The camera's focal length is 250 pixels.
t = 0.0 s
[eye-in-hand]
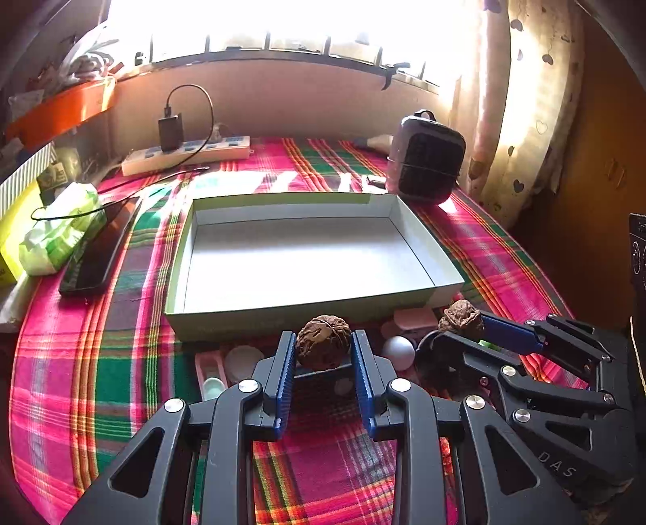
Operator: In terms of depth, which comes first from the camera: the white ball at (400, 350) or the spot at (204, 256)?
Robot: the white ball at (400, 350)
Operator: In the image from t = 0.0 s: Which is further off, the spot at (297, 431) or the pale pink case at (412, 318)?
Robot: the pale pink case at (412, 318)
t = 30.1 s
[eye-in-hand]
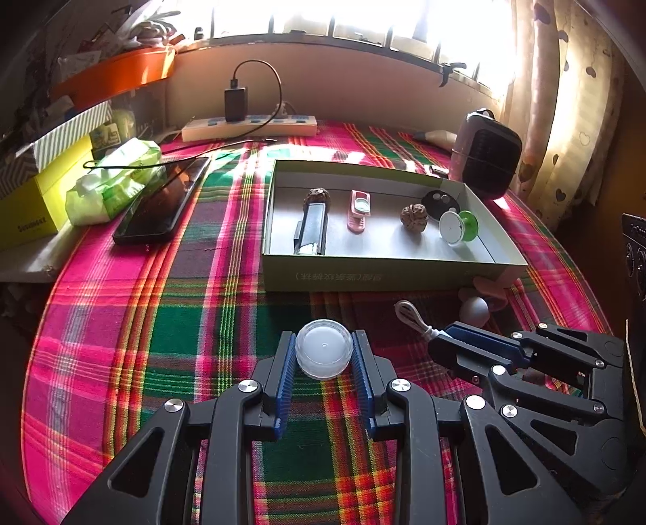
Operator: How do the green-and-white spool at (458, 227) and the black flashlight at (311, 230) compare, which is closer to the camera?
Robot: the black flashlight
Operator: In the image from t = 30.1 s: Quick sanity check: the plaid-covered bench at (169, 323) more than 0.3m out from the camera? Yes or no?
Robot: no
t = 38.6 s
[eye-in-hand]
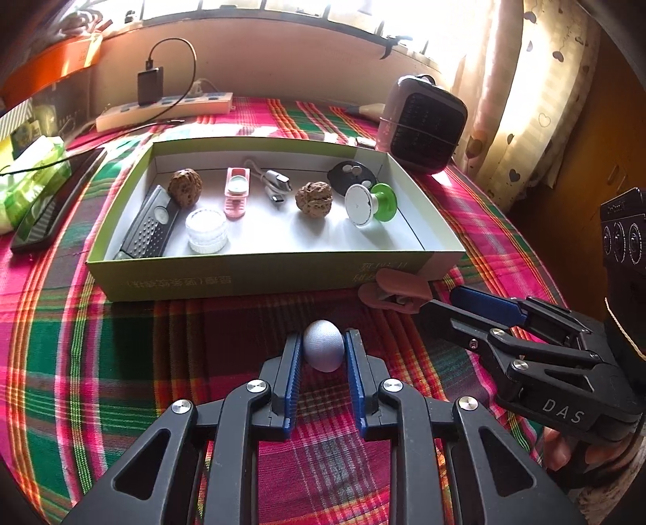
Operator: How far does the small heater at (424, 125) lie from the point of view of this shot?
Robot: around 0.260m
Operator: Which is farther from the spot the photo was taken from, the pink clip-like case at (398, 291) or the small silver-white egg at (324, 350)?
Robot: the pink clip-like case
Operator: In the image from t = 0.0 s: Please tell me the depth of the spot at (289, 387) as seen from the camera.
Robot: around 0.091m
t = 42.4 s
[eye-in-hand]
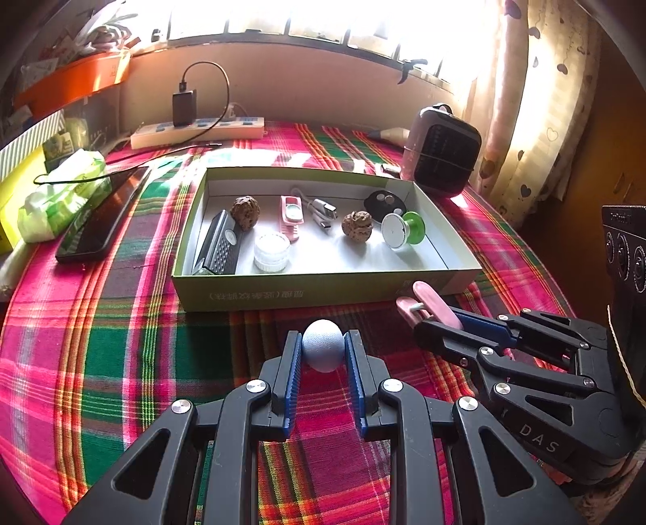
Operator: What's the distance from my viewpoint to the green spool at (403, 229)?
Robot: around 0.213m
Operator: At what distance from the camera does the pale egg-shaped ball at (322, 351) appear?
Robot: around 0.109m
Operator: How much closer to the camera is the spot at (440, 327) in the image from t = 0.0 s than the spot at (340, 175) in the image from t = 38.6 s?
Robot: 0.074m
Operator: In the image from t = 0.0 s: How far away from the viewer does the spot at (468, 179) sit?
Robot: around 0.479m
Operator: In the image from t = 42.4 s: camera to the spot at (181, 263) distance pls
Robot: around 0.142m
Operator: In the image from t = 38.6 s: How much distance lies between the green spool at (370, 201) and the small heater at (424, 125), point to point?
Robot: around 0.187m
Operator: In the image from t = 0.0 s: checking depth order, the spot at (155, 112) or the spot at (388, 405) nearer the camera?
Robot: the spot at (388, 405)
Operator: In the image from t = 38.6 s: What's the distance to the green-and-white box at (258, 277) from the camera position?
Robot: around 0.125m
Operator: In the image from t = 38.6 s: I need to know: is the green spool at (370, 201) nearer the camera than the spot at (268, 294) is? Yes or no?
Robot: no
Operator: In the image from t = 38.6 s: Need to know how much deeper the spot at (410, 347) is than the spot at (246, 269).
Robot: around 0.027m
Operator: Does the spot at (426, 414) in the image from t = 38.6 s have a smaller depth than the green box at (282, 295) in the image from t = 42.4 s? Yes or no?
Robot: yes
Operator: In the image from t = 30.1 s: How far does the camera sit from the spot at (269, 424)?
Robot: around 0.065m
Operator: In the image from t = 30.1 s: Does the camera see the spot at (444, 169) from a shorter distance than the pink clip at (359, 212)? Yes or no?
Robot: no
